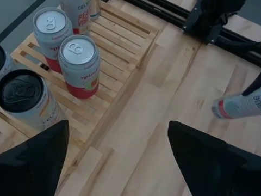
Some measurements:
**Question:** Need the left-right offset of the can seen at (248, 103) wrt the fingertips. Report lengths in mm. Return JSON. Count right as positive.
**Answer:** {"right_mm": 286}

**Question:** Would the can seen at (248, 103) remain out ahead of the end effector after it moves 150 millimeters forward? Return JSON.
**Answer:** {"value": true}

